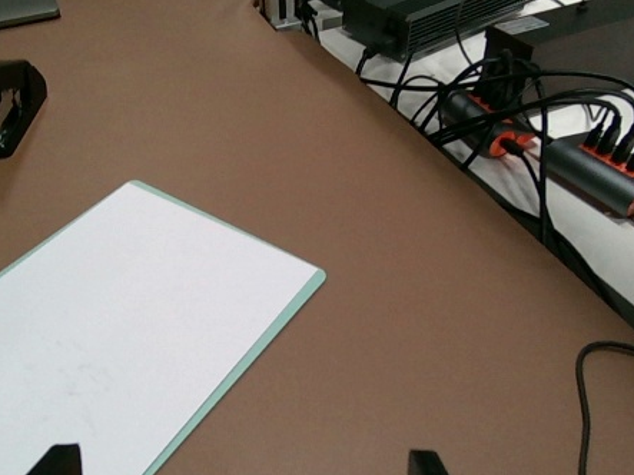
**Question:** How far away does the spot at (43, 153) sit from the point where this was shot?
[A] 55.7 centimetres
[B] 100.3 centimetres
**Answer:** [A] 55.7 centimetres

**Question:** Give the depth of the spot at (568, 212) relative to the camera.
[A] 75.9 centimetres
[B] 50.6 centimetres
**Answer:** [B] 50.6 centimetres

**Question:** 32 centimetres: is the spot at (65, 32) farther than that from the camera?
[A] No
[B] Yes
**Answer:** [B] Yes

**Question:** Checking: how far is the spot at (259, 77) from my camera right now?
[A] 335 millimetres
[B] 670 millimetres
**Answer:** [B] 670 millimetres

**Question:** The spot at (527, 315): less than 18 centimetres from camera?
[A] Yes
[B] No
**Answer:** [B] No

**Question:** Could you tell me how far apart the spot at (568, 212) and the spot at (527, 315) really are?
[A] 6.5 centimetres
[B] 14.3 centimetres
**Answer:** [B] 14.3 centimetres

